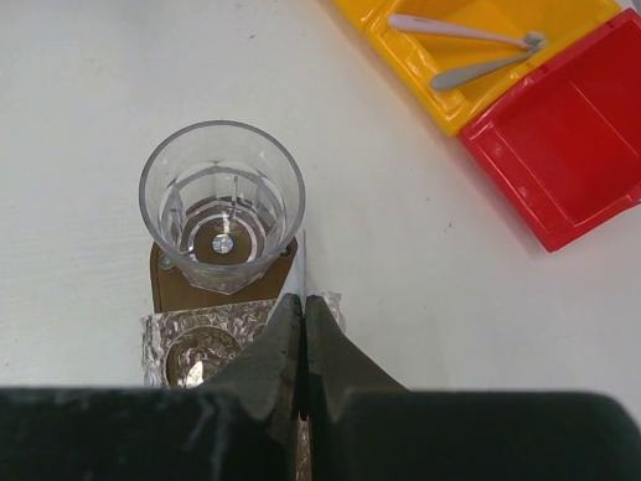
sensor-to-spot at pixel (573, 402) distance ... 1.4 inches
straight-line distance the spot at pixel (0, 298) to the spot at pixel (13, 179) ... 3.4 inches
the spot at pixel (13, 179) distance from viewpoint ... 13.4 inches
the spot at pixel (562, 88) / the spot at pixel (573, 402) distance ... 19.8 inches
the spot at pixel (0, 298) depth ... 12.3 inches
